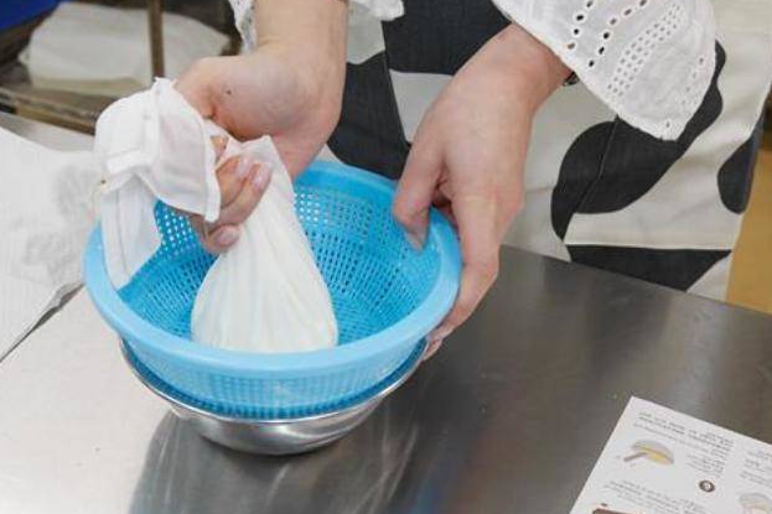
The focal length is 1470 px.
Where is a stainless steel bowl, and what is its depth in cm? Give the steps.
Pixel: (276, 430)
Edge pixels: (143, 383), (410, 375)
Size in pixels = √((410 - 143)² + (383 - 375)²) = 267 px
Physical size ≈ 15.4 cm
Depth = focal length · physical size / size in pixels = 1470 · 15.4 / 267 = 84.8 cm
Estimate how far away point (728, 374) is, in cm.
95.7
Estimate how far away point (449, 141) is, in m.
0.877
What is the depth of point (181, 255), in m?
0.963
